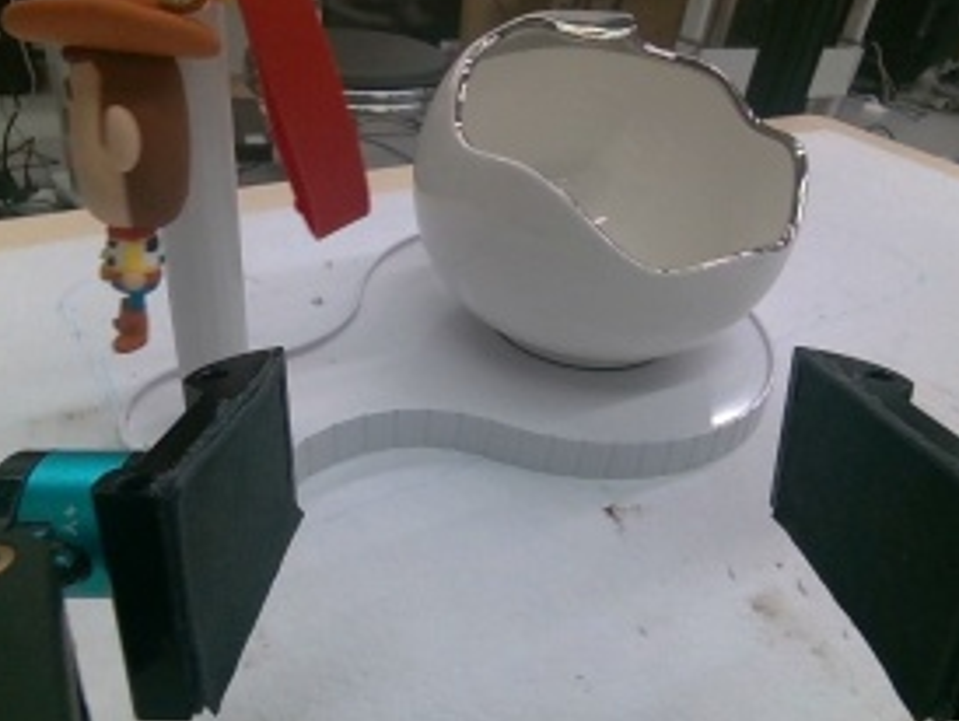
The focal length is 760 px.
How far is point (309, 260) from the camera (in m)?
0.350
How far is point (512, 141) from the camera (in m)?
0.300
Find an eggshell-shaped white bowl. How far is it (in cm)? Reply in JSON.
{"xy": [610, 187], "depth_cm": 32.8}
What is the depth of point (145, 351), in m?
0.280
